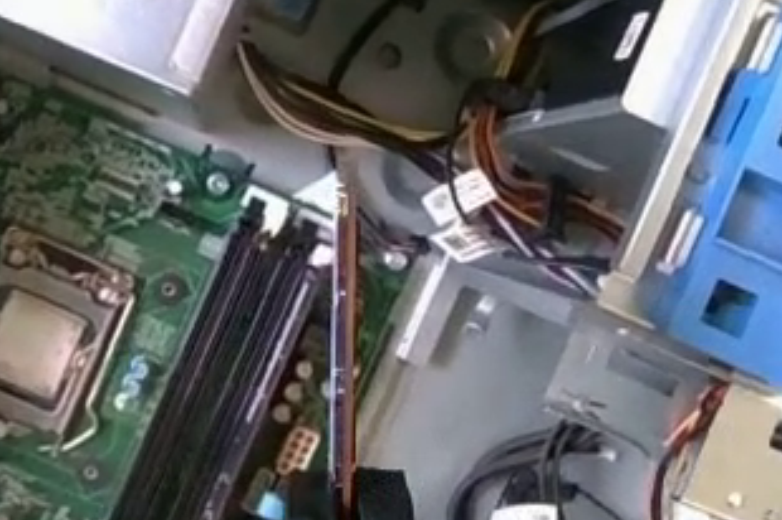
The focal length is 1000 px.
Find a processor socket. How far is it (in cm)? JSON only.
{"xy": [54, 311], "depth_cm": 36.7}
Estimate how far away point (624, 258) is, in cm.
22.9
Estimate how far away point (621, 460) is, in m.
0.400
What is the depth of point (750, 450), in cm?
23.7
